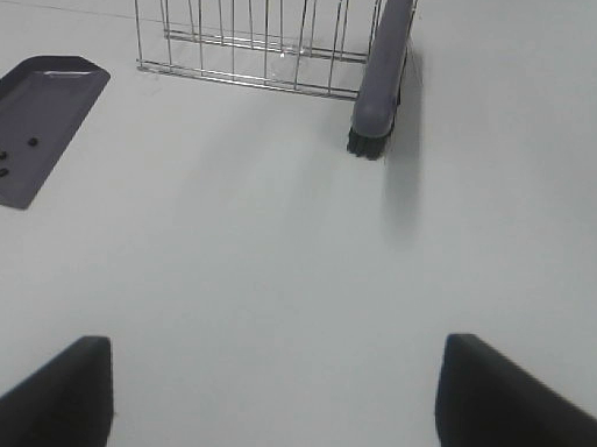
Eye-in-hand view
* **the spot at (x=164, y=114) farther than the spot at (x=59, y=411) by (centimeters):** 51.4
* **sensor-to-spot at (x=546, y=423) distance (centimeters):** 8.5
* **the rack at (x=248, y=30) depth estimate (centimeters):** 74.0
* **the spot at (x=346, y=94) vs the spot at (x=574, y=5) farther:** spot at (x=574, y=5)
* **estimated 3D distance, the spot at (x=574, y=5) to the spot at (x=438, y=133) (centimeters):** 39.3
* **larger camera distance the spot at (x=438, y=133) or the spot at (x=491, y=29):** spot at (x=491, y=29)
